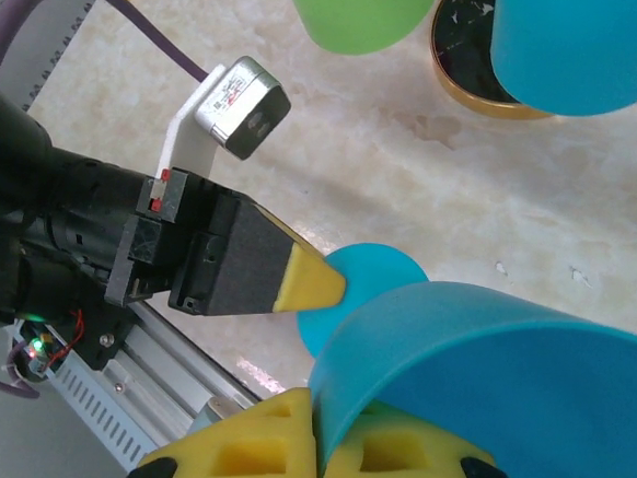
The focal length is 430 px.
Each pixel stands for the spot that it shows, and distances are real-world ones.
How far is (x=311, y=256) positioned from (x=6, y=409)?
470 millimetres

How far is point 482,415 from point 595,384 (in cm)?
3.4

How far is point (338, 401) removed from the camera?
74mm

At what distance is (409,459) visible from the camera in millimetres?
68

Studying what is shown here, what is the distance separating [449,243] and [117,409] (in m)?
0.351

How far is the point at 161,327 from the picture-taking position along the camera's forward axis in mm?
419

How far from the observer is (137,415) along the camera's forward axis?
405 millimetres

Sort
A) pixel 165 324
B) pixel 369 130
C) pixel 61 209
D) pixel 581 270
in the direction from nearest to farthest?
pixel 61 209 < pixel 581 270 < pixel 369 130 < pixel 165 324

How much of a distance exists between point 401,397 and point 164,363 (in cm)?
33.2

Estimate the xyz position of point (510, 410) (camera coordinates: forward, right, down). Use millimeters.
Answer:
(128, 57, 51)

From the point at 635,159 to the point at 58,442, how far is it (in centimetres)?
57.7

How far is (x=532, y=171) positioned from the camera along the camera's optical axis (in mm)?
336

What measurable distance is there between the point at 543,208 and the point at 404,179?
109 millimetres

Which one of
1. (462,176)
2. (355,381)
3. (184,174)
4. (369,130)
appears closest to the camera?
(355,381)

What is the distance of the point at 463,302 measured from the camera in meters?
0.086

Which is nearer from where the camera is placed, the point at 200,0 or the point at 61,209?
the point at 61,209

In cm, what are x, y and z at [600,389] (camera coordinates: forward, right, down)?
(10.8, 7.1, 3.8)

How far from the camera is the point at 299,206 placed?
39.9 centimetres

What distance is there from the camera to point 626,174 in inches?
12.35

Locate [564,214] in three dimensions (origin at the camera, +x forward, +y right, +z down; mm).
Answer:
(321, 182, -18)

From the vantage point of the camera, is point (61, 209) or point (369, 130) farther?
point (369, 130)

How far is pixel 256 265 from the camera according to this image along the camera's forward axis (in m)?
0.205

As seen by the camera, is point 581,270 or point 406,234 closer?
point 581,270
